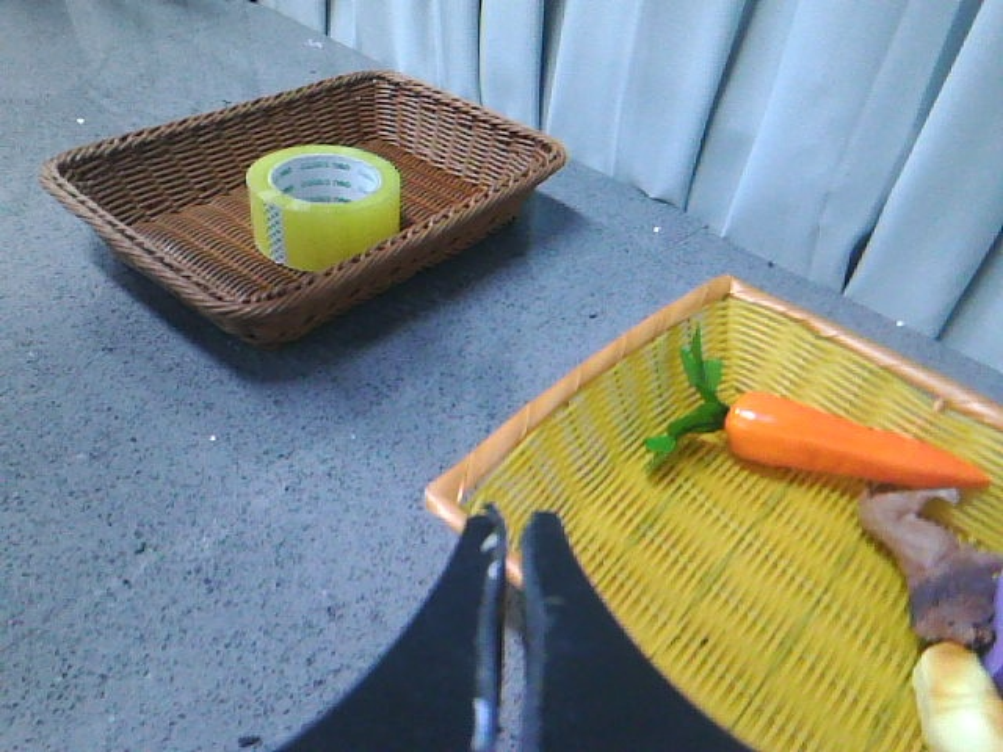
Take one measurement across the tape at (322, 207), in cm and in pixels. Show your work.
True span ≈ 10.5 cm
Opposite edges: (251, 216), (398, 196)
Span in the image = √((398 − 251)² + (216 − 196)²) = 148 px
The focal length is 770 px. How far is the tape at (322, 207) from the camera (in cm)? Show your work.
Distance from the camera = focal length × true span / span in the image = 770 × 10.5 / 148 = 54.6 cm
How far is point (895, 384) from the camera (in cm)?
45.8
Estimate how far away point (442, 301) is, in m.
0.574
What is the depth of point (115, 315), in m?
0.521
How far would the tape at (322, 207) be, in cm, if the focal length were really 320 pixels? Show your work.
Distance from the camera = focal length × true span / span in the image = 320 × 10.5 / 148 = 22.7 cm
